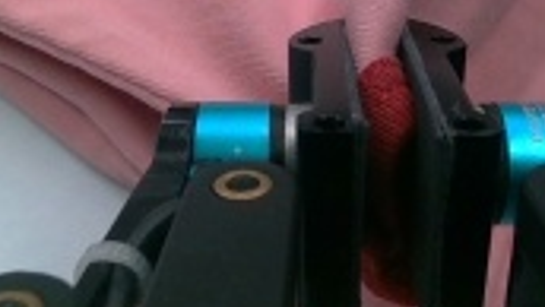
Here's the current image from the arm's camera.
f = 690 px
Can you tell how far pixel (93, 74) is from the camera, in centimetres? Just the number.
13.5
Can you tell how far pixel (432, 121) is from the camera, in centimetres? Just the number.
8.1
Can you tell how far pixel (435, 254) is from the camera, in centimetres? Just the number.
8.2
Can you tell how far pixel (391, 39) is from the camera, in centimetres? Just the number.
10.7
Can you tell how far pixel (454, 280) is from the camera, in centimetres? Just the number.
8.3
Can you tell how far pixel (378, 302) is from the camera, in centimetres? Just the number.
10.7
